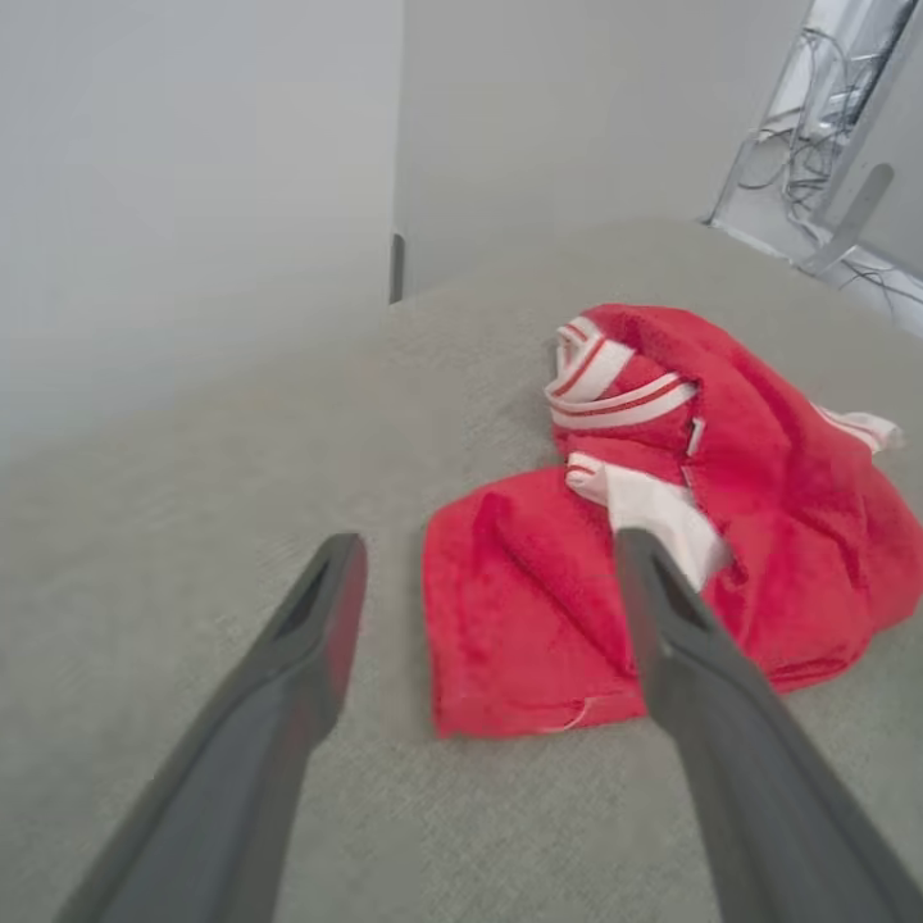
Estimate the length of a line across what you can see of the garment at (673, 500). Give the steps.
Actual size ≈ 21.5 cm
Endpoints: (424, 546), (872, 465)
Size in the image = √((872 − 424)² + (546 − 465)²) = 455 px
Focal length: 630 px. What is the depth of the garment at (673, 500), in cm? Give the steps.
Distance from the camera = focal length × actual size / size in the image = 630 × 21.5 / 455 = 29.8 cm
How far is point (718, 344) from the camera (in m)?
0.337
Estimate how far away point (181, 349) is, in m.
0.524
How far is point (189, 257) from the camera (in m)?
0.486
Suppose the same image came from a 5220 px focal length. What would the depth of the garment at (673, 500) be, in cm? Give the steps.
Distance from the camera = focal length × actual size / size in the image = 5220 × 21.5 / 455 = 246.7 cm
